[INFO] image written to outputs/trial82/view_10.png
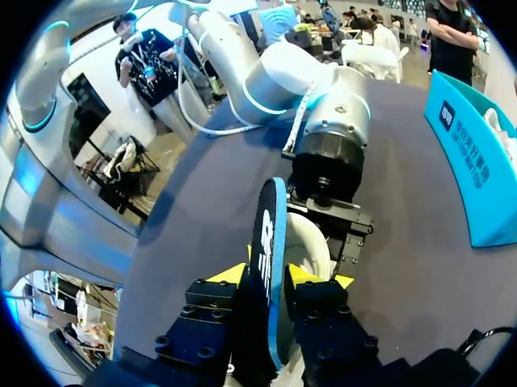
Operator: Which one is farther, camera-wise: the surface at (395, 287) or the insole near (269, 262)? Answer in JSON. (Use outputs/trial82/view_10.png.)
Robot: {"estimate": "surface at (395, 287)"}
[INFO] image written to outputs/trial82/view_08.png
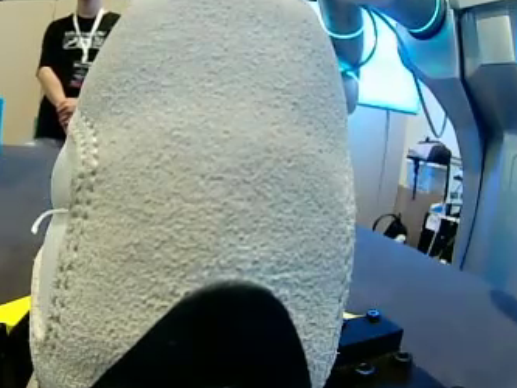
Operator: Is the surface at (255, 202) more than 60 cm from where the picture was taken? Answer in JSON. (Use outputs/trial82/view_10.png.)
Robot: {"estimate": false}
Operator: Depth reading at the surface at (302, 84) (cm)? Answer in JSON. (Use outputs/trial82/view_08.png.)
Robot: {"estimate_cm": 7.2}
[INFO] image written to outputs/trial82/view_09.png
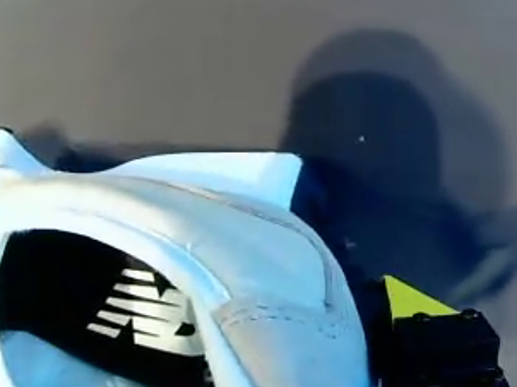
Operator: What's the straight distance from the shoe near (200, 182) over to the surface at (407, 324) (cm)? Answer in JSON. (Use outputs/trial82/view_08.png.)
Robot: {"estimate_cm": 19.6}
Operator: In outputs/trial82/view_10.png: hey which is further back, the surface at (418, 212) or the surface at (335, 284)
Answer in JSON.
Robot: {"estimate": "surface at (418, 212)"}
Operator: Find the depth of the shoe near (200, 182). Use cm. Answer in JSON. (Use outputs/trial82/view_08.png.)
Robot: {"estimate_cm": 6.3}
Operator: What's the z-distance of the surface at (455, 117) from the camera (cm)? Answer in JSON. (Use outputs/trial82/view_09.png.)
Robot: {"estimate_cm": 13.5}
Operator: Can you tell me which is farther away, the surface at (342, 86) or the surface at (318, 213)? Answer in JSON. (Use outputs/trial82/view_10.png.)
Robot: {"estimate": "surface at (342, 86)"}
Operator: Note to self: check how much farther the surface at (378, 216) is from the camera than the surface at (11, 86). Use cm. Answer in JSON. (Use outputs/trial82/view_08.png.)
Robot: {"estimate_cm": 99.4}
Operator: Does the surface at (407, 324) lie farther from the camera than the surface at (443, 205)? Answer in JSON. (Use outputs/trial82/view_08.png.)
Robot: {"estimate": false}
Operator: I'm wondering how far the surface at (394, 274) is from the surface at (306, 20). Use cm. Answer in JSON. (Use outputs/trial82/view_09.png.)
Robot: {"estimate_cm": 12.1}
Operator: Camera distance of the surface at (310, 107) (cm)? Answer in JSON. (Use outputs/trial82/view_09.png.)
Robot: {"estimate_cm": 15.1}
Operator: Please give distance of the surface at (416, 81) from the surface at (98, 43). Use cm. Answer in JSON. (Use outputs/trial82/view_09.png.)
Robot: {"estimate_cm": 16.7}
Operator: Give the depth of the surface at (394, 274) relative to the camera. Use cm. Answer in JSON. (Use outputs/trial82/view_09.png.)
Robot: {"estimate_cm": 15.1}
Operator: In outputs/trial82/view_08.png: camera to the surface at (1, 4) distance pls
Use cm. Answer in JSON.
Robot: {"estimate_cm": 173.5}
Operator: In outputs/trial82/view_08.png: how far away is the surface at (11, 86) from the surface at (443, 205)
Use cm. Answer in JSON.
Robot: {"estimate_cm": 348.5}
